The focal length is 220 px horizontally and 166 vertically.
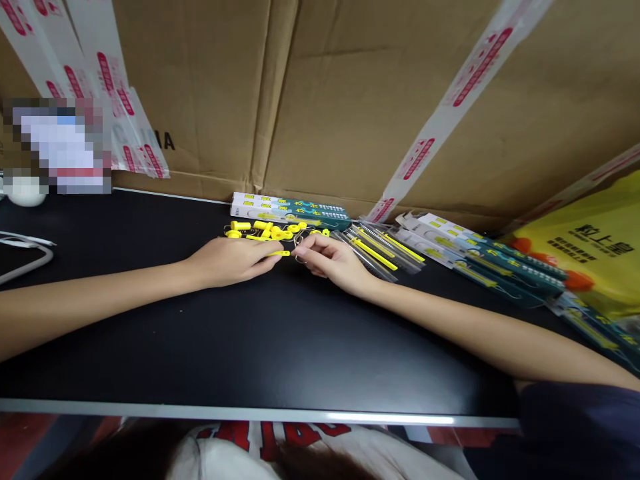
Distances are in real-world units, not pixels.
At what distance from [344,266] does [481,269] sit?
0.271m

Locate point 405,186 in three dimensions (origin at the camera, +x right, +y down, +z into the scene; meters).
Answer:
(0.148, -0.129, 0.448)

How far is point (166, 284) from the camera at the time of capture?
0.650 feet

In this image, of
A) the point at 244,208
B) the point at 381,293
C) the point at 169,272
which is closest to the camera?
the point at 169,272

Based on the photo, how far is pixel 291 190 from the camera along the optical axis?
16.43 inches

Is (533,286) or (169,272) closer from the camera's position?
(169,272)

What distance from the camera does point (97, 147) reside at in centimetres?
29.7

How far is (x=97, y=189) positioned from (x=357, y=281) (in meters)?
0.448

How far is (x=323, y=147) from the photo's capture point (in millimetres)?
356

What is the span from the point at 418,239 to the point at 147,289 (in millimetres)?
441

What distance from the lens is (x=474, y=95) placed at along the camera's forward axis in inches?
13.41

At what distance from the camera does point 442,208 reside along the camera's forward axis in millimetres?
509

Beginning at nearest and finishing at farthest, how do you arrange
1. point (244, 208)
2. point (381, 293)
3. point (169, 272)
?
point (169, 272) < point (381, 293) < point (244, 208)

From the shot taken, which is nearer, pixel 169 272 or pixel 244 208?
pixel 169 272

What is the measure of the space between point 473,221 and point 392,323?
0.392 meters

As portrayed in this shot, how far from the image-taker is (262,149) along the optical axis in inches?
13.51

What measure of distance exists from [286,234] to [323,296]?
0.150 m

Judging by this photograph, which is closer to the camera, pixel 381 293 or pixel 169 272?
pixel 169 272

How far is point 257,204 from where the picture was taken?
37.4 centimetres

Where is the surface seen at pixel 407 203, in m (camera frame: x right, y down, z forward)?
(0.163, -0.095, 0.480)

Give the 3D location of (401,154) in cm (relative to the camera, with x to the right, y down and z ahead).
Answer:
(12.3, -18.0, 39.4)

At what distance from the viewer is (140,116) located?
0.267 metres

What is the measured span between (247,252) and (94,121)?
40.5 centimetres
